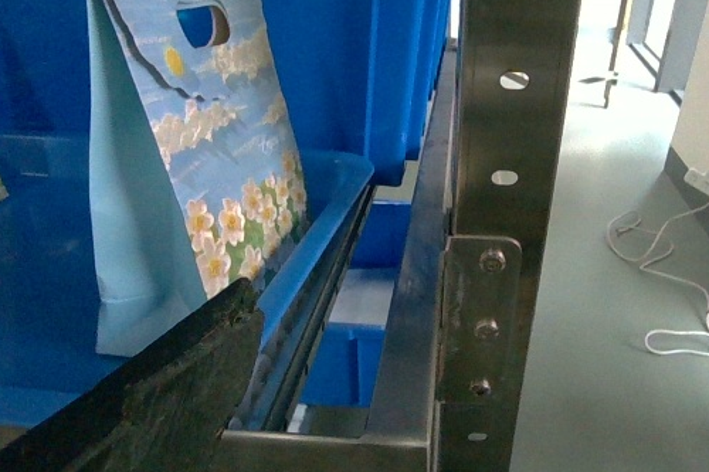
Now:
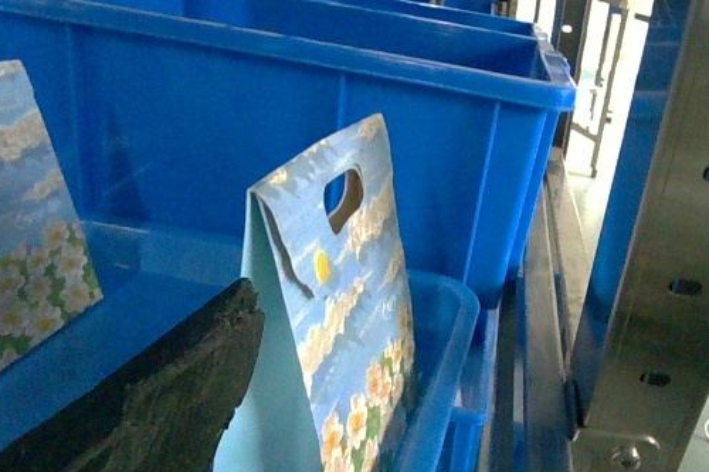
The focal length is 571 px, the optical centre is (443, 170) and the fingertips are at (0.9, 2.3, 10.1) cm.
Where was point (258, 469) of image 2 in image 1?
[141, 261]
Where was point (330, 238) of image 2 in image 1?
[184, 45]
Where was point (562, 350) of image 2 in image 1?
[447, 195]
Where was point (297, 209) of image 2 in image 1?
[141, 1]
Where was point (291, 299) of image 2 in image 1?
[140, 78]
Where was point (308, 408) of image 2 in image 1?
[169, 183]
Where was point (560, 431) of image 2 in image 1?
[436, 245]
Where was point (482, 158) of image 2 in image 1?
[368, 33]
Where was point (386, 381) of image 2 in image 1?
[269, 207]
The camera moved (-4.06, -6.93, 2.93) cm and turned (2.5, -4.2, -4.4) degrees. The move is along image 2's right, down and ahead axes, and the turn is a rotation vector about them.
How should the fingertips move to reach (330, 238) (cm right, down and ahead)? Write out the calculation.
In image 1: (184, 45)
Lens distortion: small
Corrected for the turn = (184, 45) rotated by (-2.5, 4.2, 4.4) degrees = (244, 57)
Shift in y = 57 − 238 = -181 px
Pixels from centre = 57 − 170 = -113 px
Depth = (focal length × move down − pixels from centre × move ahead) ÷ shift = (571 × (-6.93) − (-113) × 2.93) ÷ (-181) = (-3957.03 − (-331.09)) ÷ (-181) = -3625.94 ÷ (-181) = 20.0 cm
Right of the camera = (x − centre x) × depth ÷ focal length = (330 − 443) × 20.0 ÷ 571 = -4.0 cm
Down from the camera = (y − centre y) × depth ÷ focal length = (238 − 170) × 20.0 ÷ 571 = 2.4 cm
Offset = (right, down, depth) − fingertips = (-4.0, 2.4, 20.0) − (0.9, 2.3, 10.1) = (-4.9, 0.1, 9.9) cm
Would closing now pinch that exact spot? no
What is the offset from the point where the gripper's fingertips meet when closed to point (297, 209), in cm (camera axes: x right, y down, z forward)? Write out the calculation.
In image 1: (141, 1)
Lens distortion: small
Corrected for the turn = (141, 1) rotated by (-2.5, 4.2, 4.4) degrees = (208, 13)
Shift in y = 13 − 209 = -196 px
Pixels from centre = 13 − 170 = -157 px
Depth = (focal length × move down − pixels from centre × move ahead) ÷ shift = (571 × (-6.93) − (-157) × 2.93) ÷ (-196) = (-3957.03 − (-460.01)) ÷ (-196) = -3497.02 ÷ (-196) = 17.8 cm
Right of the camera = (x − centre x) × depth ÷ focal length = (297 − 443) × 17.8 ÷ 571 = -4.6 cm
Down from the camera = (y − centre y) × depth ÷ focal length = (209 − 170) × 17.8 ÷ 571 = 1.2 cm
Offset = (right, down, depth) − fingertips = (-4.6, 1.2, 17.8) − (0.9, 2.3, 10.1) = (-5.5, -1.1, 7.7) cm
Would closing now pinch that exact spot? no
